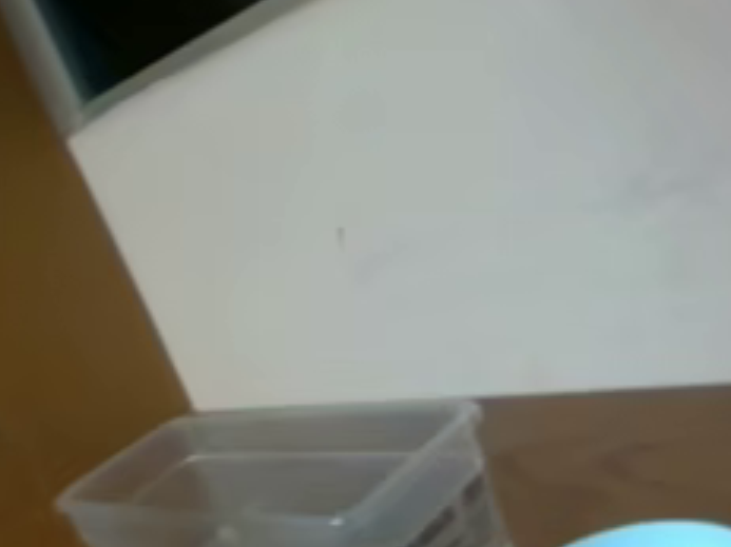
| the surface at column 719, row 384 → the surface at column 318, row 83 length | 38.3 cm |
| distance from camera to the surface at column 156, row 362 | 118.9 cm |
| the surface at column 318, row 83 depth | 87.1 cm |
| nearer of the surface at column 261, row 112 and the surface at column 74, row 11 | The surface at column 261, row 112 |
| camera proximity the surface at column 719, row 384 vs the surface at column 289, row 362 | The surface at column 719, row 384 |
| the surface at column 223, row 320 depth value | 110.1 cm |
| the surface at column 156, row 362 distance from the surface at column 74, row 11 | 41.2 cm |
